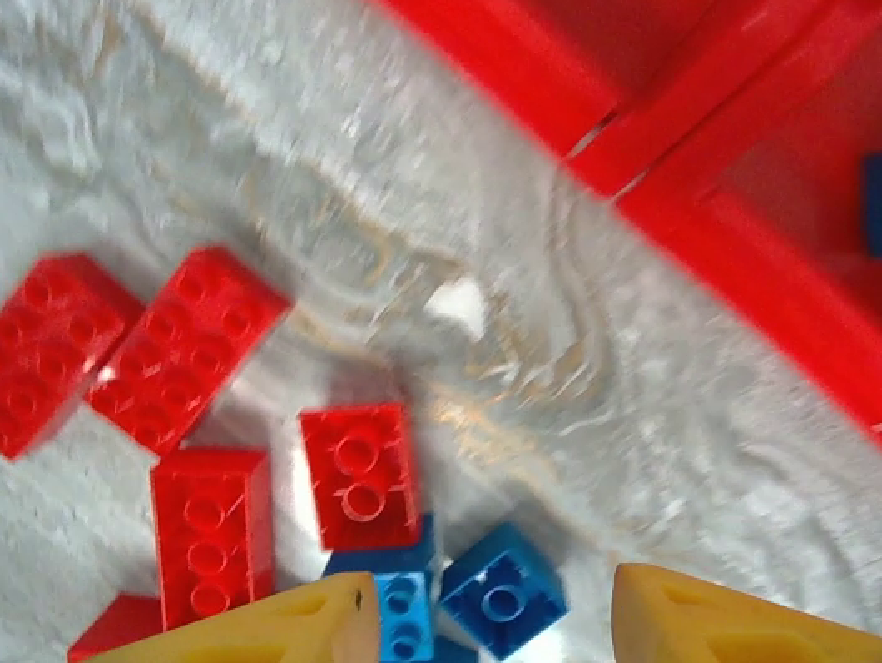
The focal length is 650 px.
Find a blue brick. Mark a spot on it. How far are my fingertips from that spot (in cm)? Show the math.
Where the fingertips would meet: pixel (497, 600), depth ≈ 9.3 cm
Blue brick: pixel (505, 593), depth ≈ 21.9 cm
Forward = object depth - fingertip depth = 21.9 - 9.3 = 12.6 cm
Right of the fingertips ≈ 0.4 cm
Down from the fingertips ≈ 4.6 cm
Distance = √(forward² + right² + down²) = √(12.6² + 0.4² + 4.6²) = 13.4 cm
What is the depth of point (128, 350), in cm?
19.7
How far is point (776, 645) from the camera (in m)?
0.071
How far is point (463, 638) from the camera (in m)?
0.245
